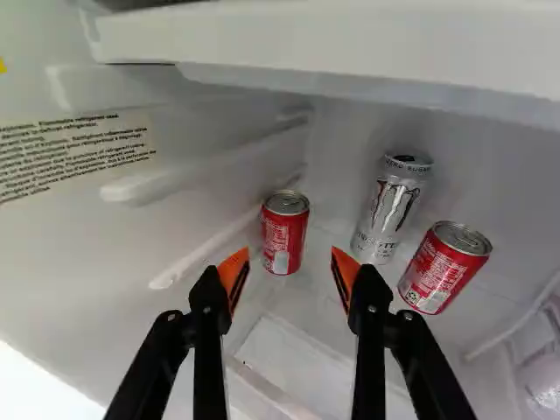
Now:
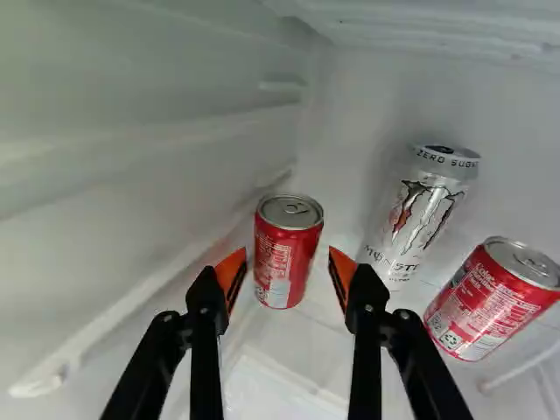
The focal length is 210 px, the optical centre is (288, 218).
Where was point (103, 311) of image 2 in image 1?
[191, 251]
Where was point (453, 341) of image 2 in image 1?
[414, 297]
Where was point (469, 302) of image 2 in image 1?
[421, 266]
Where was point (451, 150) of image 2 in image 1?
[413, 158]
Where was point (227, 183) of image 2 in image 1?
[255, 182]
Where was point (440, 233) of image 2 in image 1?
[407, 218]
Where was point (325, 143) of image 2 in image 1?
[328, 151]
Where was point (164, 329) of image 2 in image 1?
on the gripper
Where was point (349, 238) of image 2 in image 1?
[347, 222]
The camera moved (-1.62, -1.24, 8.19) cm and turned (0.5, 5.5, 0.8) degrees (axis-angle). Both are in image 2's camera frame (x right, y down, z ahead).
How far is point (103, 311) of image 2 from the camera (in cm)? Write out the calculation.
Same point in image 1: (191, 251)
Lens distortion: small
Without the rotation = (191, 251) rotated by (-0.5, -5.5, -0.8) degrees = (166, 256)
Shift in x = 166 - 103 = 63 px
Pixels from centre = 166 - 288 = -122 px
Depth = (focal length · move right - pixels from centre · move ahead) / shift = (210 · (-1.62) - (-122) · 8.19) / 63 = (-340.2 - (-999.18)) / 63 = 658.98 / 63 = 10.5 cm
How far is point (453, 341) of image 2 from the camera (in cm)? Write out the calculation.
Same point in image 1: (414, 297)
Lens distortion: small
Without the rotation = (414, 297) rotated by (-0.5, -5.5, -0.8) degrees = (389, 293)
Shift in x = 389 - 453 = -64 px
Pixels from centre = 389 - 288 = 101 px
Depth = (focal length · move right - pixels from centre · move ahead) / shift = (210 · (-1.62) - 101 · 8.19) / (-64) = (-340.2 - 827.19) / (-64) = -1167.39 / (-64) = 18.2 cm
